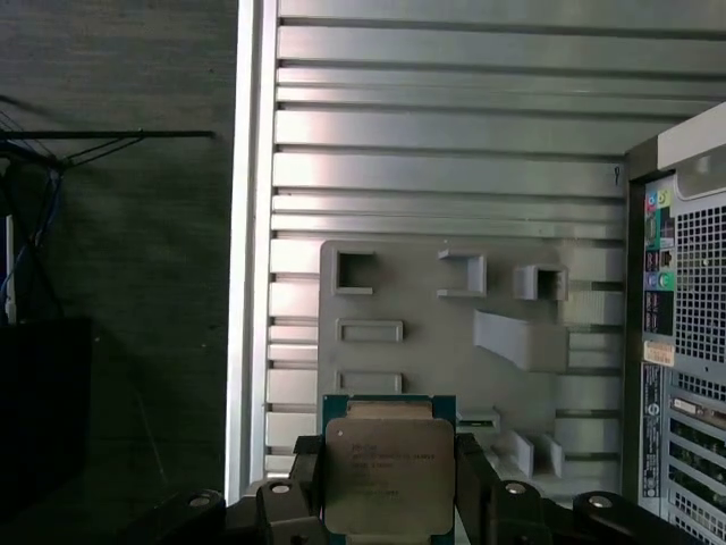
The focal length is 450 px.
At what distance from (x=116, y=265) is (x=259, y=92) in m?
1.044

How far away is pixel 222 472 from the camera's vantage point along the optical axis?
4.107 feet

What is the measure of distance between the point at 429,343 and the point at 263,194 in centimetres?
20.4

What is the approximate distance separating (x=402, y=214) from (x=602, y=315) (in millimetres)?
210

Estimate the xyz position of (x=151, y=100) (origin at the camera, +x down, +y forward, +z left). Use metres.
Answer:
(-0.509, 1.286, 0.603)

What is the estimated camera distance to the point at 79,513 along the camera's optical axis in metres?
1.252

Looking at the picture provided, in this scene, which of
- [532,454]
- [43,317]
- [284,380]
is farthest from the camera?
[43,317]

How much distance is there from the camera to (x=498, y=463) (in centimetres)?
40.0

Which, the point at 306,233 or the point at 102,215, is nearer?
the point at 306,233

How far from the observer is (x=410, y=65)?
0.420 meters

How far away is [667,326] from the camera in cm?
36.9

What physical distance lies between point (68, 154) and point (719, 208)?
137.9 centimetres

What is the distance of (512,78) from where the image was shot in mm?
420

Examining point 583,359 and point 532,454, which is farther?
point 583,359

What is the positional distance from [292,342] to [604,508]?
0.335m

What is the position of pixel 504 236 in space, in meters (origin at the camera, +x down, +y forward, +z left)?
(-0.038, 0.418, -0.133)

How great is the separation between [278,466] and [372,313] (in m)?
0.165

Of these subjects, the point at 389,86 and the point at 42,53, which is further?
the point at 42,53

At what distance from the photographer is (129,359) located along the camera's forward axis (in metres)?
1.256

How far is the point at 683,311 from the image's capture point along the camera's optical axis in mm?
353

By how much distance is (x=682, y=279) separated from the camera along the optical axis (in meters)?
0.353

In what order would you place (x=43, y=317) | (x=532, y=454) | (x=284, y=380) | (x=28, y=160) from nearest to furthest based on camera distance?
(x=532, y=454) → (x=284, y=380) → (x=28, y=160) → (x=43, y=317)

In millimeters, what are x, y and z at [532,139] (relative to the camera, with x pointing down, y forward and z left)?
(-129, 419, -161)
